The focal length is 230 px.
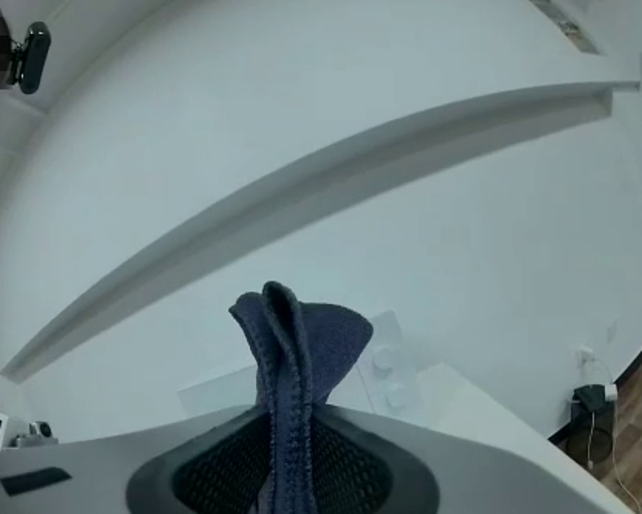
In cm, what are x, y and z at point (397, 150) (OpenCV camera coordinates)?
(28.8, -40.0, 84.6)

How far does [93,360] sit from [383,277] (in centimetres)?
153.4

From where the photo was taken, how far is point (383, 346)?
0.386m

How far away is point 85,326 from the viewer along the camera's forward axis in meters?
0.875

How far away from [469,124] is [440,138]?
0.533ft

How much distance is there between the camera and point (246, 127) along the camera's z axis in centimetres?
73.0

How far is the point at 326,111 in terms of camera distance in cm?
71.2

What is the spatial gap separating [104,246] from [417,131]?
1311mm

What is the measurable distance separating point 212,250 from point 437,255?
0.837 m

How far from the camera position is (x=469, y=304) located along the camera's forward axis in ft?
2.474

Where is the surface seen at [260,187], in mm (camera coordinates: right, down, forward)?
(-197, -233, 750)

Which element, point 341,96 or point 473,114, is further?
point 473,114

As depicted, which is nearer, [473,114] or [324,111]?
[324,111]

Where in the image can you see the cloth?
(297,348)

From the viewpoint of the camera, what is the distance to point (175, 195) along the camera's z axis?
2.365 ft

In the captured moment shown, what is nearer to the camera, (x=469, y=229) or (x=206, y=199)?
(x=206, y=199)

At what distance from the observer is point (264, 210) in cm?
86.1

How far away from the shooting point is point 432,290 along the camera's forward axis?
2.535 ft
